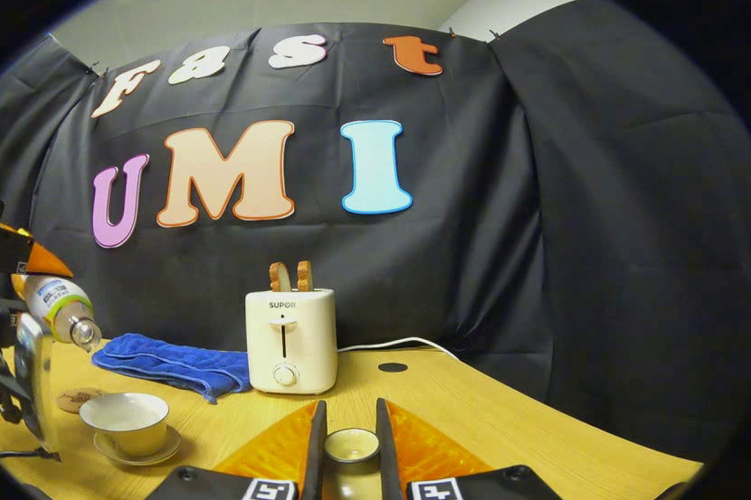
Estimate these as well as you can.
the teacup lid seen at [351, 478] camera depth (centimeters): 10
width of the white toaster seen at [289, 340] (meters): 0.14
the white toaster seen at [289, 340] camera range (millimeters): 402
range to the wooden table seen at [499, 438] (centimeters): 24
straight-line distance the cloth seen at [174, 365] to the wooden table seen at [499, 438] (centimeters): 50
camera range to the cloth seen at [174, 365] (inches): 16
